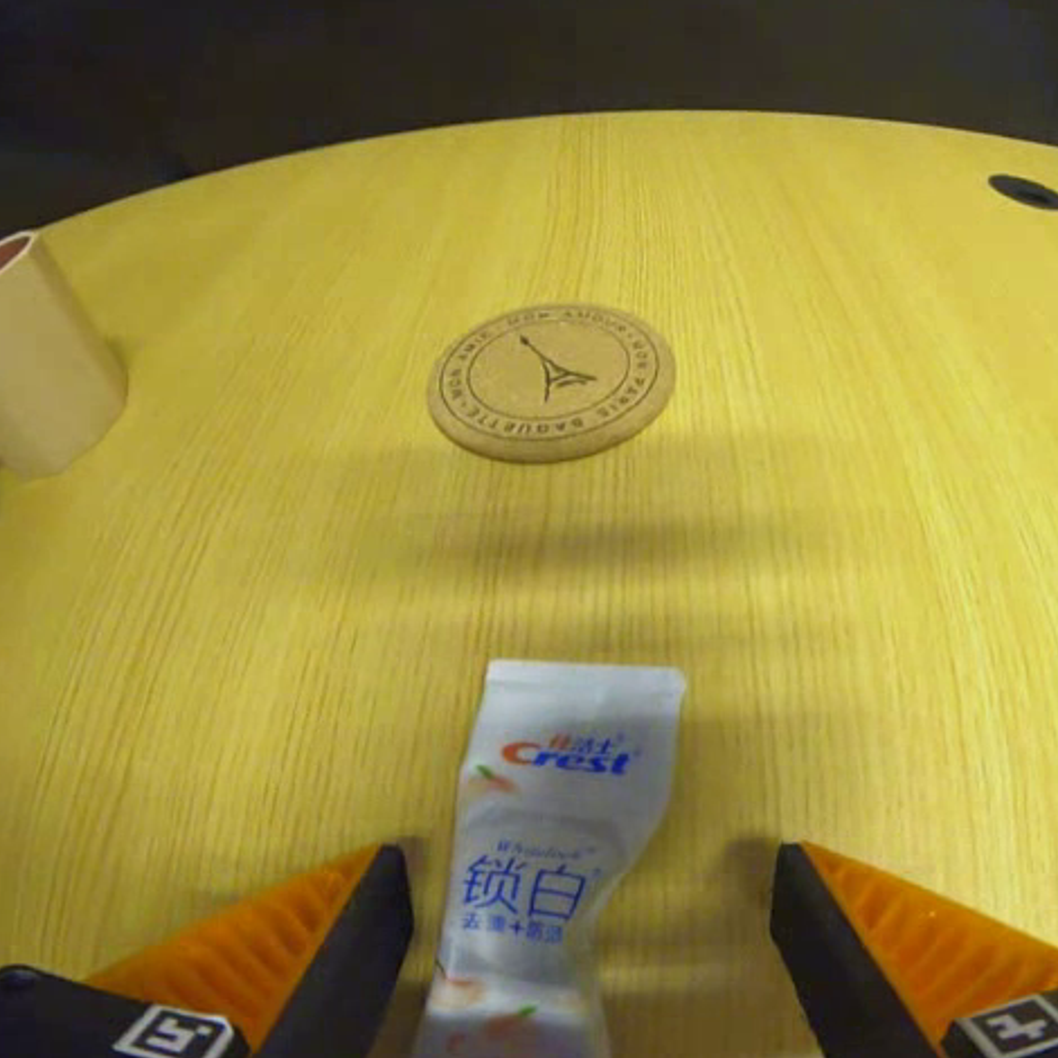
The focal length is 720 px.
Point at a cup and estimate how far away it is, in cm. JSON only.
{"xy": [1, 343], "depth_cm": 20.9}
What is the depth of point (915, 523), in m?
0.216
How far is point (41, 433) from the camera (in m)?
0.252
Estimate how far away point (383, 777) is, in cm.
18.0
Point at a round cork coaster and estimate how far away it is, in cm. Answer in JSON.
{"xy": [550, 388], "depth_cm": 26.8}
